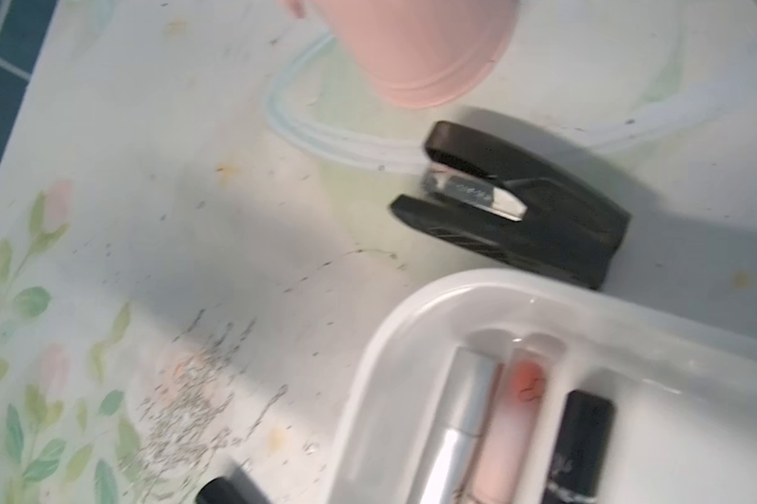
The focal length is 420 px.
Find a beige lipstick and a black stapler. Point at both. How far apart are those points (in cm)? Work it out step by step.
Beige lipstick: at (520, 393), depth ≈ 17.9 cm
Black stapler: at (504, 205), depth ≈ 18.2 cm
Offset in the image plane ≈ 7.6 cm
Depth offset = 18.2 − 17.9 = 0.3 cm
Total distance = √(offset in the image plane² + depth offset²) = √(7.6² + 0.3²) = 7.6 cm
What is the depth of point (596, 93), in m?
0.199
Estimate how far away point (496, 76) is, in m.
0.219
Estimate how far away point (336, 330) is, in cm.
23.8
